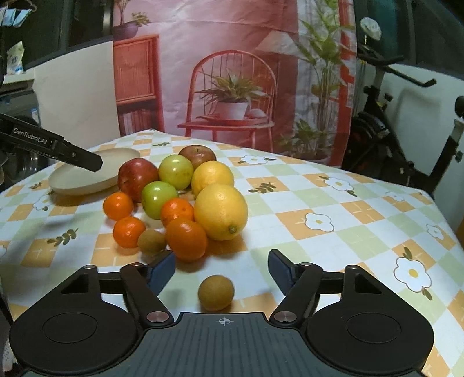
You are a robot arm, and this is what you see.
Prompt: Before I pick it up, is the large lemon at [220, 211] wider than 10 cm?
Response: no

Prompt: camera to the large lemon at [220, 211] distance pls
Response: 20.6 cm

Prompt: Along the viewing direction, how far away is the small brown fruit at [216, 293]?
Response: 14.5 cm

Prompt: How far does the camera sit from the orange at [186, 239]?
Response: 19.2 cm

